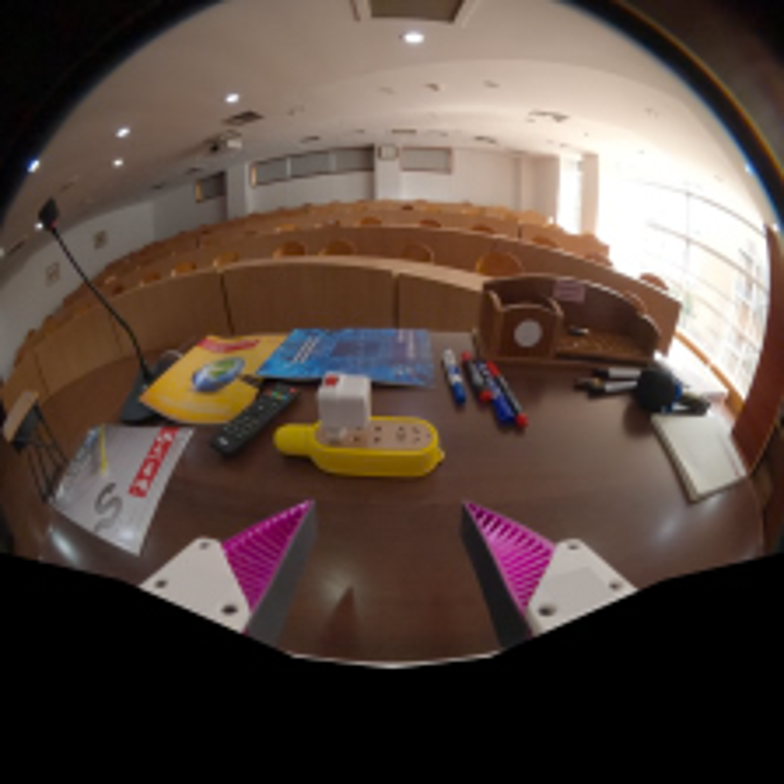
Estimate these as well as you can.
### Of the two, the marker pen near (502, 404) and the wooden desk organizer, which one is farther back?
The wooden desk organizer

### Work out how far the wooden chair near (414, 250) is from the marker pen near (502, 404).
221.0 cm

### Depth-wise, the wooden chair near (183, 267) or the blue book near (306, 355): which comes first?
The blue book

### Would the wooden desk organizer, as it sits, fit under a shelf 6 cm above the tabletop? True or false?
False

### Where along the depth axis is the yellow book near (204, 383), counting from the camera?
45.0 cm

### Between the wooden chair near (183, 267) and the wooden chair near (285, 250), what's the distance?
165.3 cm

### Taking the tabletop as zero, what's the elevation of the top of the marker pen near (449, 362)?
1.7 cm

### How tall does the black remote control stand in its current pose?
2.3 cm

